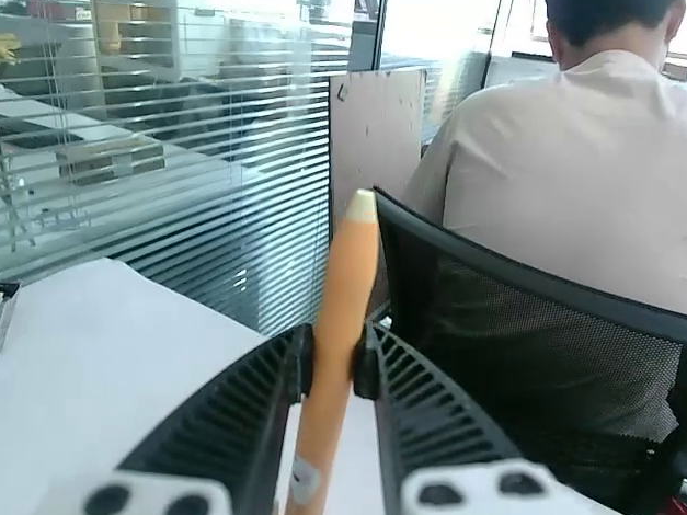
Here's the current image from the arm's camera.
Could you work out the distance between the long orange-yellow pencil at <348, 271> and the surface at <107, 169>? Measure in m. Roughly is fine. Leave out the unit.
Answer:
0.75
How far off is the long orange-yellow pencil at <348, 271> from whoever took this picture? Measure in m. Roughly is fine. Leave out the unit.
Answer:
0.13
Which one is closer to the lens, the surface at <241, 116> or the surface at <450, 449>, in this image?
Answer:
surface at <450, 449>
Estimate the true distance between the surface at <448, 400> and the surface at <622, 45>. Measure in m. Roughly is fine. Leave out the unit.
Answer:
0.65
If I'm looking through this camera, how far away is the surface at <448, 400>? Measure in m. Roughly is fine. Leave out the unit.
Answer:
0.10
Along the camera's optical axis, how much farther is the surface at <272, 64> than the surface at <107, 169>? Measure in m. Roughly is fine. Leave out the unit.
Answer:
0.24
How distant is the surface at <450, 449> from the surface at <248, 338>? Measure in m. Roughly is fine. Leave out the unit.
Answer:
0.54
